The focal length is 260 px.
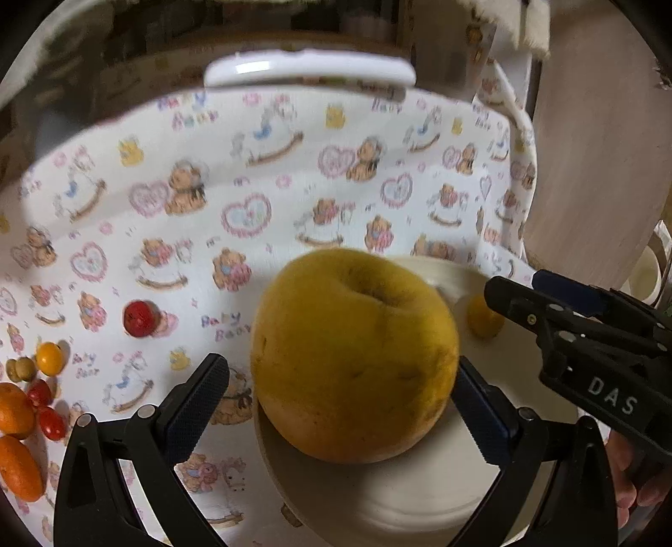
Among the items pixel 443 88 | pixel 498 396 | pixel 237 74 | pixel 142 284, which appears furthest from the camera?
pixel 443 88

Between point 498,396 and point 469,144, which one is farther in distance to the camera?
point 469,144

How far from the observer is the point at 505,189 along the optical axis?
271mm

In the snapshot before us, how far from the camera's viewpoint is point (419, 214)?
0.775ft

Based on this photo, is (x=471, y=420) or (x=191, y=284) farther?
(x=191, y=284)

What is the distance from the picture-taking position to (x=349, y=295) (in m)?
0.079

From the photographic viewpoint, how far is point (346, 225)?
21.6 cm

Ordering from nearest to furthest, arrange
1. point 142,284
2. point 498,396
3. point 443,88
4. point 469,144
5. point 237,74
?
point 498,396 → point 237,74 → point 142,284 → point 443,88 → point 469,144

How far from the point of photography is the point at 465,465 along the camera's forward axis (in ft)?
0.322

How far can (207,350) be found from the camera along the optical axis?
150mm

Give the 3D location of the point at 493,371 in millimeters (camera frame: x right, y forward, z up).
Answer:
(105, 142, -65)

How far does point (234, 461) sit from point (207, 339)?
0.274 feet

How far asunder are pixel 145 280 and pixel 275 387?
5.93 inches

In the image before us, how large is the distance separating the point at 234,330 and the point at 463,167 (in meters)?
0.262

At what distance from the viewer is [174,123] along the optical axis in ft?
0.357

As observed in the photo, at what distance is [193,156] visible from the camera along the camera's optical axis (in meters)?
0.127

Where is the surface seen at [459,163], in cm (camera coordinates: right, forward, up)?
(12.7, 23.0, 11.4)

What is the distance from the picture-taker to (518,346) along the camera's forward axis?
146mm

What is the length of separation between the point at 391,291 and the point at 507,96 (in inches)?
11.75

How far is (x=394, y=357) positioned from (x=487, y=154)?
0.278 meters

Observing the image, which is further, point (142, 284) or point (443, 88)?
point (443, 88)

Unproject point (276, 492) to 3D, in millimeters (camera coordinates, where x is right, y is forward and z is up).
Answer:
(-29, 91, -106)

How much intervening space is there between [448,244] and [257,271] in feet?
0.606
